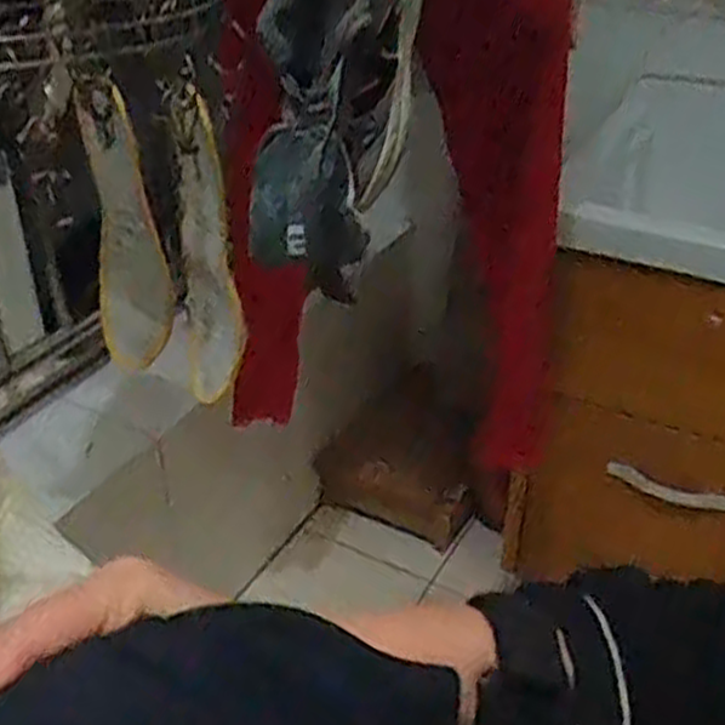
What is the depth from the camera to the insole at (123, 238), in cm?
81.4
